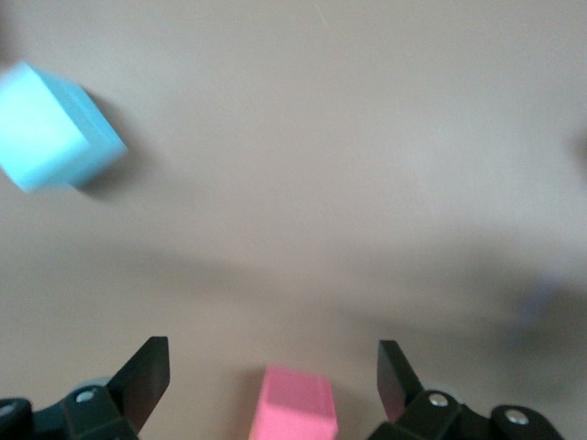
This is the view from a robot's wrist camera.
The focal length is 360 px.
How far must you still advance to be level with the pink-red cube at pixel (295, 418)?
10.8cm

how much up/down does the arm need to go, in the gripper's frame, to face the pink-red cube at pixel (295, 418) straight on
down 10.2cm

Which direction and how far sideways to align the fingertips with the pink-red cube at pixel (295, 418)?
right 1.0cm

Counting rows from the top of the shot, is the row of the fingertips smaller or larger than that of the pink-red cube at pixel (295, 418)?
smaller

